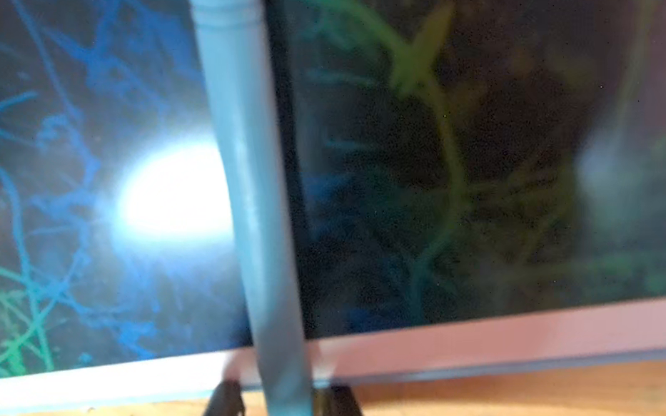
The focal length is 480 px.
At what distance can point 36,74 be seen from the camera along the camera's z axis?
0.063 m

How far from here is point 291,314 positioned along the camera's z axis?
0.265 feet

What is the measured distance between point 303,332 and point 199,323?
0.020 metres

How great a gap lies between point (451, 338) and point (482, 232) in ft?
0.069

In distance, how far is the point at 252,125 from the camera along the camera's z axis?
62 mm

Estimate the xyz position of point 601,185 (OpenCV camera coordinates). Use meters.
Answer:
(0.034, -0.003, 0.066)

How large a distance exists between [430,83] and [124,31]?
0.132 feet

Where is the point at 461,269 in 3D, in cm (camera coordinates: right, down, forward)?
(1.9, 0.8, 7.6)

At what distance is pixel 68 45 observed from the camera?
0.198 feet

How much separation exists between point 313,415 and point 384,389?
0.047 ft

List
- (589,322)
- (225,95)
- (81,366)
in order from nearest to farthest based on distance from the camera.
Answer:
1. (225,95)
2. (589,322)
3. (81,366)

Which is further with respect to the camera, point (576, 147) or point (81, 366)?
point (81, 366)

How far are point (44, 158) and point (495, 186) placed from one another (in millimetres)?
68

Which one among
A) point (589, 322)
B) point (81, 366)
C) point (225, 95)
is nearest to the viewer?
point (225, 95)

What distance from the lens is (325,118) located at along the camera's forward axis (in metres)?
0.064

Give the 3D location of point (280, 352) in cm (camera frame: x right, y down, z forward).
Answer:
(-0.9, 2.2, 8.5)

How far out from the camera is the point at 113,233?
80 mm

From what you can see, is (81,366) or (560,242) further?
(81,366)

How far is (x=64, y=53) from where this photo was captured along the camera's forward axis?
2.41 inches

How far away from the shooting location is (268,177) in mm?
66

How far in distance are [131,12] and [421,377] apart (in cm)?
7.3

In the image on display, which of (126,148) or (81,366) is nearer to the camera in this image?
(126,148)

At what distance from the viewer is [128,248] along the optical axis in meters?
0.082
